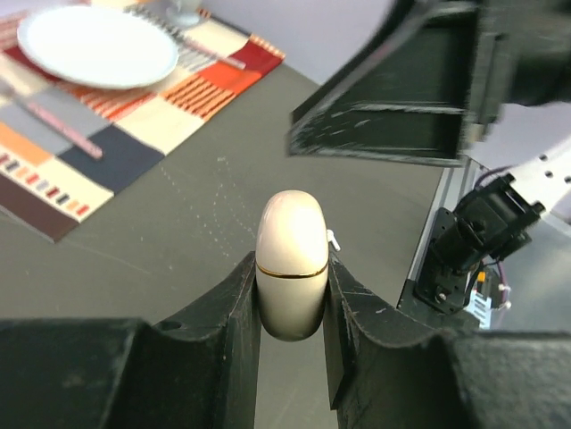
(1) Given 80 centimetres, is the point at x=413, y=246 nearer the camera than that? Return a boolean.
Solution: True
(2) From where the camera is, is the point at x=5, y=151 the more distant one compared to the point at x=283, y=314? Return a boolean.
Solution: True
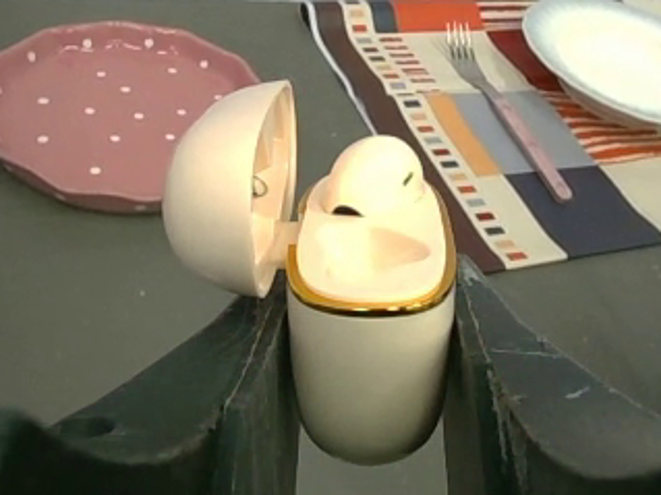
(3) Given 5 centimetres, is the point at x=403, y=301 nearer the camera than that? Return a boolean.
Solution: False
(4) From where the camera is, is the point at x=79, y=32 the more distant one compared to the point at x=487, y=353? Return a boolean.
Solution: True
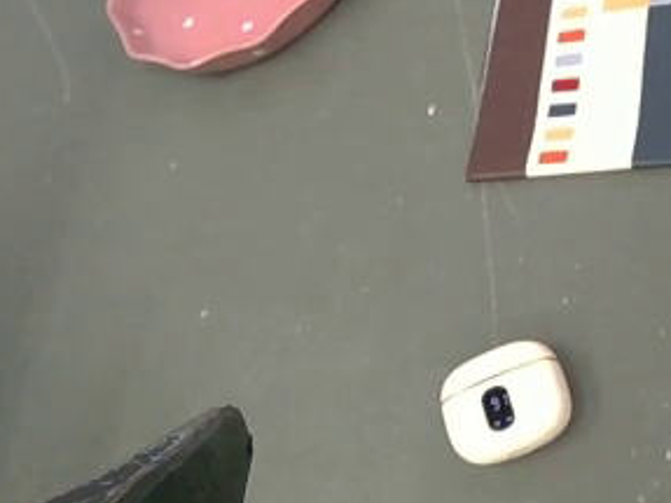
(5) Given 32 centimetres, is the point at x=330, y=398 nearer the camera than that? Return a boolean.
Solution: False
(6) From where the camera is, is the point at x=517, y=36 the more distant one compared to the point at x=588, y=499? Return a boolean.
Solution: True
